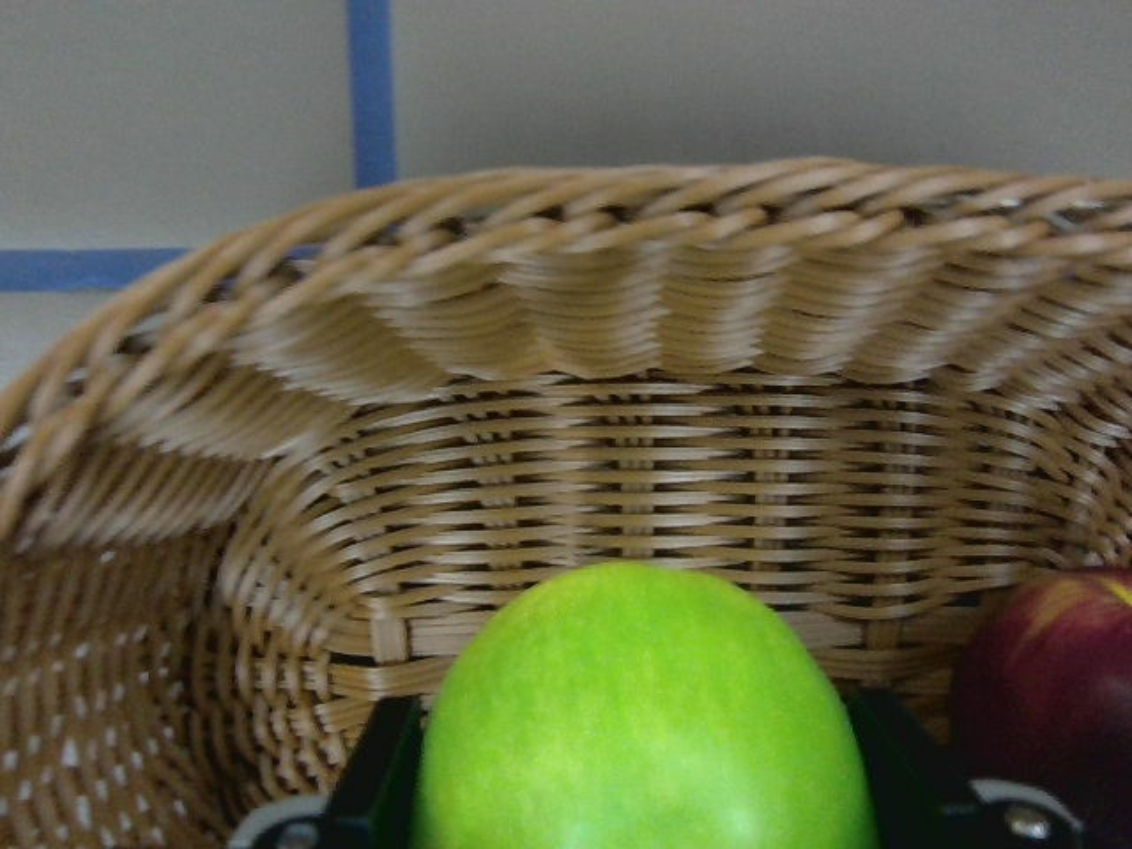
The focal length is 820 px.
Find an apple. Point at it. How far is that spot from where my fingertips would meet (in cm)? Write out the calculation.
Where the fingertips would meet: at (630, 720), depth ≈ 16.0 cm
Apple: at (634, 706), depth ≈ 11.6 cm
Ahead = object depth - fingertip depth = 11.6 - 16.0 = -4.4 cm
Right of the fingertips ≈ -0.3 cm
Down from the fingertips ≈ -1.8 cm
Distance = √(ahead² + right² + down²) = √((-4.4)² + (-0.3)² + (-1.8)²) = 4.8 cm
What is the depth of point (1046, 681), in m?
0.172
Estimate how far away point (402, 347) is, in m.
0.171
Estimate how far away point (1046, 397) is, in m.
0.209
